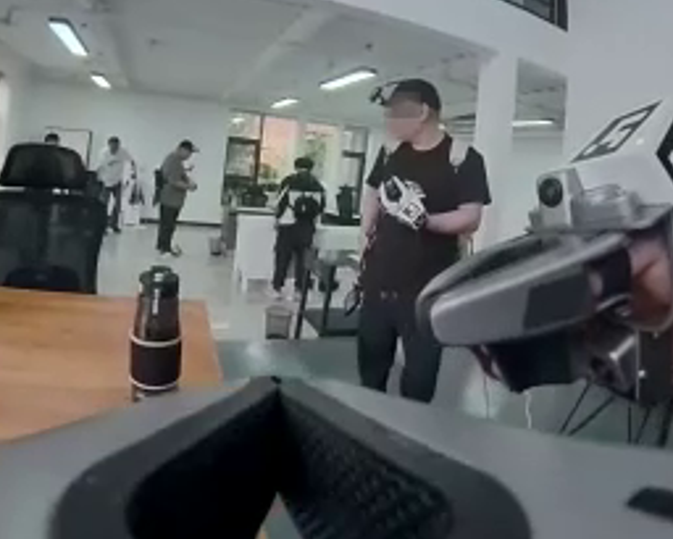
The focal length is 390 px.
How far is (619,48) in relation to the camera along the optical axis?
276.9cm

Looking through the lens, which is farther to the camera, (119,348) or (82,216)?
(82,216)

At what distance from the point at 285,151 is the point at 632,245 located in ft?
17.952

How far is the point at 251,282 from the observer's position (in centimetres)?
472.4

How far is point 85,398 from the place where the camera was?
660mm

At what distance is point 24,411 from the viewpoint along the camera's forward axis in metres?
0.568

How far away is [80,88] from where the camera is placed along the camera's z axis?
4.639 metres

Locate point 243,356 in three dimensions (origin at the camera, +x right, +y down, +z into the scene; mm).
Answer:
(-637, 621, 2777)

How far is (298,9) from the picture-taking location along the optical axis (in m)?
2.844

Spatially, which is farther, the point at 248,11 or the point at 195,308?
the point at 248,11

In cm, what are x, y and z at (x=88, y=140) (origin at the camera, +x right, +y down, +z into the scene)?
(-364.7, -179.4, 492.3)

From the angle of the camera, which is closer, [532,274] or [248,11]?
[532,274]

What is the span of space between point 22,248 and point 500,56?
11.565ft

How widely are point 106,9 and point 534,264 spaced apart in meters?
4.287

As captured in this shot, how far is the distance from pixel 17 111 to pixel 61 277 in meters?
5.232

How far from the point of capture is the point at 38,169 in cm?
125.2

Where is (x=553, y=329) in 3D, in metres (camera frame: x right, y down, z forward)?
(0.100, 0.030, 0.182)

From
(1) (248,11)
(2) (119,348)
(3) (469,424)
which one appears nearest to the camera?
(3) (469,424)

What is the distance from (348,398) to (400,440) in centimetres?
2.9

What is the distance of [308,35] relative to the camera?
10.707 ft

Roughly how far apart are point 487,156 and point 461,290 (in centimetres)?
333.8

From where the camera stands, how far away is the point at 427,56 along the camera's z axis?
384.4cm

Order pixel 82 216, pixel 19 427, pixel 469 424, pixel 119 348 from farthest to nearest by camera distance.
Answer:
pixel 82 216 > pixel 119 348 > pixel 19 427 > pixel 469 424
